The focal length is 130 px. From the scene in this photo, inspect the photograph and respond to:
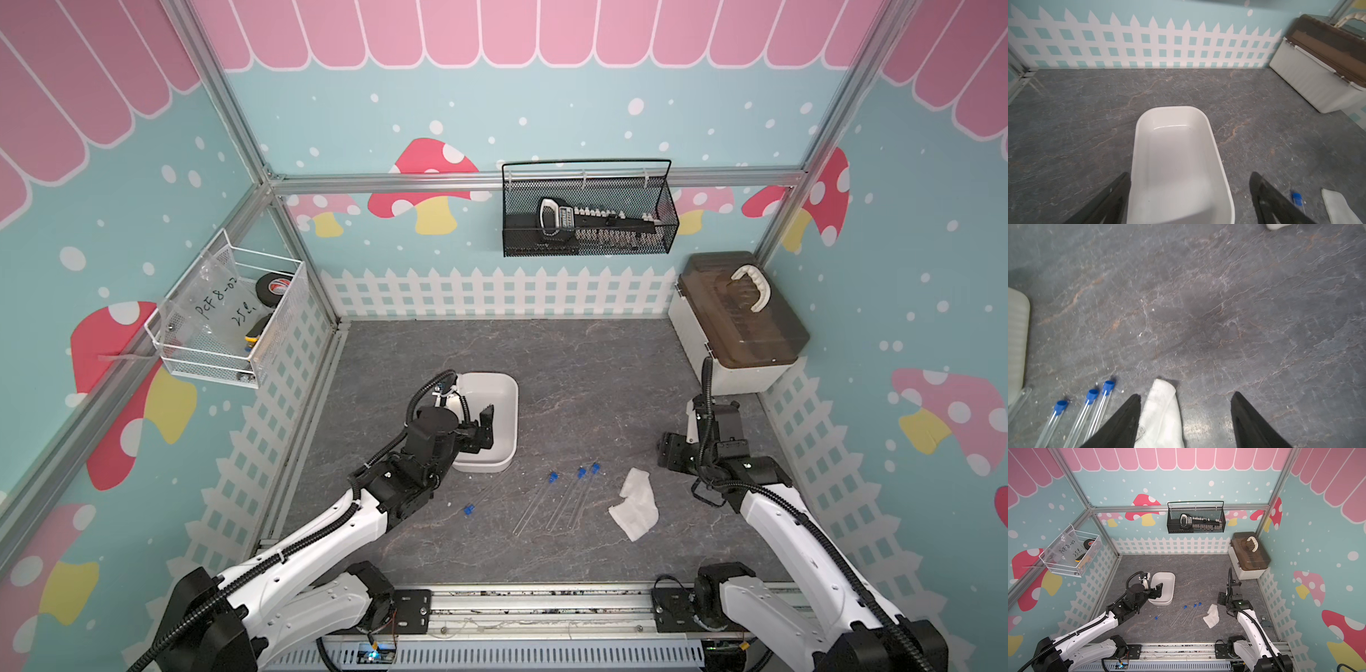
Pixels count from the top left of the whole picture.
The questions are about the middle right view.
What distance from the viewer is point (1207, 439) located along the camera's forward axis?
0.185m

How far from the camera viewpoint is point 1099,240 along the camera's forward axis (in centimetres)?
27.6

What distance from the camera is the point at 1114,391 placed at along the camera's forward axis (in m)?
0.220

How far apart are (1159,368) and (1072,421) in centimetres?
18.5

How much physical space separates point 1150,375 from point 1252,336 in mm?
177

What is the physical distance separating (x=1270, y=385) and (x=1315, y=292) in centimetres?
14.9

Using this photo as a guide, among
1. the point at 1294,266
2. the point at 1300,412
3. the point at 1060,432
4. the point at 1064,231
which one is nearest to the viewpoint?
the point at 1300,412

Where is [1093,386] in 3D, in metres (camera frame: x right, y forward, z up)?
(-0.165, 0.228, -0.092)

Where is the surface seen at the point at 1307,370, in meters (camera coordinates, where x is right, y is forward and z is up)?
(0.175, 0.177, -0.050)

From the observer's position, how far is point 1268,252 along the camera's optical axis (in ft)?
0.690

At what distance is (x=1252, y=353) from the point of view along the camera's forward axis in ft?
0.631

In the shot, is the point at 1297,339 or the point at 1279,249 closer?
the point at 1297,339

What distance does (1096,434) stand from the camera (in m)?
0.058

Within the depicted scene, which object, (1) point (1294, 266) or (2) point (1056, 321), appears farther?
(2) point (1056, 321)

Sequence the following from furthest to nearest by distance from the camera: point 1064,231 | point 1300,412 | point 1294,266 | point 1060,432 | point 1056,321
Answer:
1. point 1064,231
2. point 1056,321
3. point 1060,432
4. point 1294,266
5. point 1300,412

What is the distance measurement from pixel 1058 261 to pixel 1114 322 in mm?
214

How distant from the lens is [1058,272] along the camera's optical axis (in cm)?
28.3

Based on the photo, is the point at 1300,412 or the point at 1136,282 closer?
the point at 1300,412

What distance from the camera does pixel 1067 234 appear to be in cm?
29.6

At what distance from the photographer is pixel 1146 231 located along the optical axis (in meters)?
0.259

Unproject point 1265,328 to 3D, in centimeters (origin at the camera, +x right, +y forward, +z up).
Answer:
(12.6, 19.4, 0.6)

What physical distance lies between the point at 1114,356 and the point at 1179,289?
16.4cm

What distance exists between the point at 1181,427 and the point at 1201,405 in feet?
0.140
